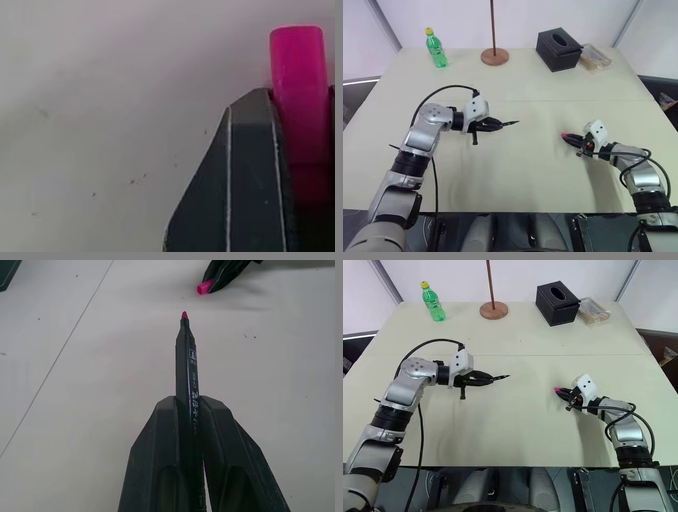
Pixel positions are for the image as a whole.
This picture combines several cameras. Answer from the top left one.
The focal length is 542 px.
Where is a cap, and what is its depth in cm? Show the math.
Position in the image: (297, 73)
Opposite edges: (295, 27), (309, 206)
Apparent size = √((309 - 295)² + (206 - 27)²) = 180 px
Physical size ≈ 3.0 cm
Depth = focal length × physical size / apparent size = 542 × 3.0 / 180 = 9.0 cm
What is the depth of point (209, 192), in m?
0.069
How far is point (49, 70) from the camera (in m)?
0.109
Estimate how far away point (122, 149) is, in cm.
10.3
